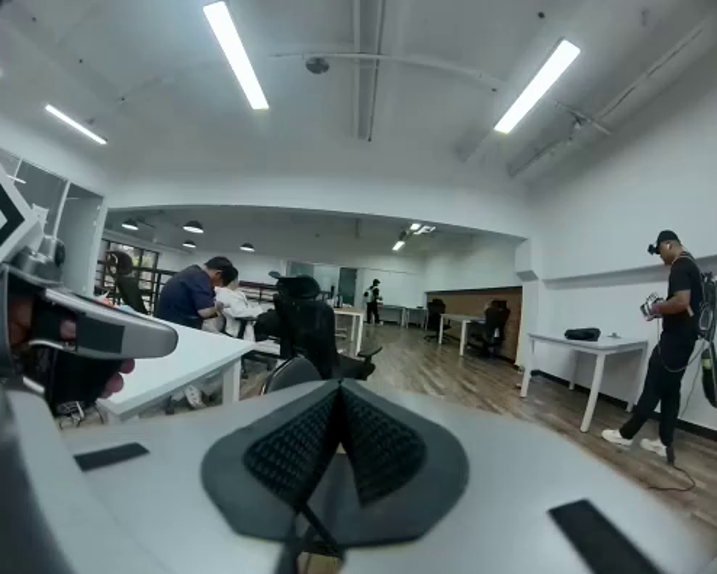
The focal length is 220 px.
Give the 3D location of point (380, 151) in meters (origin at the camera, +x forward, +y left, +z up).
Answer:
(3.150, -0.393, 2.149)

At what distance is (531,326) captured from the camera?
3183mm

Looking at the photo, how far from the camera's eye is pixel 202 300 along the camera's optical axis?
1391mm

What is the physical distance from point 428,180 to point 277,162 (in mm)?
2443

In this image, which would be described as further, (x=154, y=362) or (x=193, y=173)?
(x=193, y=173)

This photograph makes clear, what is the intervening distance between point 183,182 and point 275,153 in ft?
6.14

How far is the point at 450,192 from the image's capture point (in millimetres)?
3180

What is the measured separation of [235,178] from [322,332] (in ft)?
10.90

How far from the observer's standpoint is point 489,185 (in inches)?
126.12

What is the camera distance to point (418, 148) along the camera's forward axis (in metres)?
3.17

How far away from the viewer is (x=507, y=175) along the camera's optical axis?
10.545ft

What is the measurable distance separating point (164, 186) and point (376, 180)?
4.00 meters

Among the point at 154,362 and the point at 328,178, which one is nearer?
the point at 154,362

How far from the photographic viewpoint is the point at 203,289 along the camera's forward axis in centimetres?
141.7

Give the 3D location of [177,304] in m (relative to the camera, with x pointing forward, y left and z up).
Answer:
(1.336, 1.349, -0.149)

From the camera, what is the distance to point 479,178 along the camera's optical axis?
320.2 cm

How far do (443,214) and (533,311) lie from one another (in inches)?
87.57

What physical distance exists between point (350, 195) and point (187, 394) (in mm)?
3116

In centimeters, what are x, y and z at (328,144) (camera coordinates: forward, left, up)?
(310.1, 44.6, 229.0)

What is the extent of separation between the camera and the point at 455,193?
10.435 ft
